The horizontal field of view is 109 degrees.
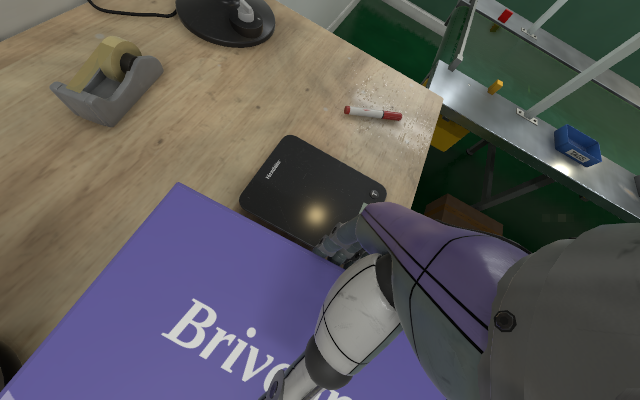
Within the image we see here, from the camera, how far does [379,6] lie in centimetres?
244.6

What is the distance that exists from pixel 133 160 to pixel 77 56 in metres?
0.23

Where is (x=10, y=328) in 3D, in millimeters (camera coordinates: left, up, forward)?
(342, -142, 255)

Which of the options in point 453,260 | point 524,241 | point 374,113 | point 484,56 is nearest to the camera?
point 453,260

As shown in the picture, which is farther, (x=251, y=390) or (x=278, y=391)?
(x=251, y=390)

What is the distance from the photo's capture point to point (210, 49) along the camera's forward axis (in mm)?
481

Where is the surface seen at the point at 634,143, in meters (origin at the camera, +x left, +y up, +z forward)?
(-1.463, 0.263, 1.072)

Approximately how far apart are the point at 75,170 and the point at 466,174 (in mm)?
2093

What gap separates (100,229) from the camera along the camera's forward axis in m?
0.31

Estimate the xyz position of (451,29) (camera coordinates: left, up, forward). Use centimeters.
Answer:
(-62.1, 80.5, 108.9)

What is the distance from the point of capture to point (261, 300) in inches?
7.25

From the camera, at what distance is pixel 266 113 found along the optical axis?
0.45 metres

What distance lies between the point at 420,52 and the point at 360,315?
2.86 meters

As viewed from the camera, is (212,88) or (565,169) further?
(565,169)

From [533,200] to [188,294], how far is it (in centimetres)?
249.3

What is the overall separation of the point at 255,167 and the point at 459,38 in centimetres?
119.4

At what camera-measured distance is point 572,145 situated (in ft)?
2.77

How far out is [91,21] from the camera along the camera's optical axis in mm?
435

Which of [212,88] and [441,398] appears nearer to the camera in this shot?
[441,398]

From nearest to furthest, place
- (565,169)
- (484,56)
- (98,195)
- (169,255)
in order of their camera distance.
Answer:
(169,255) < (98,195) < (565,169) < (484,56)

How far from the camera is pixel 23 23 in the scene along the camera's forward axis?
1.293 ft

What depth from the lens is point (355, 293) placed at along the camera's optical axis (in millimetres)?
85

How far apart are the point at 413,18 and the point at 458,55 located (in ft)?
7.30
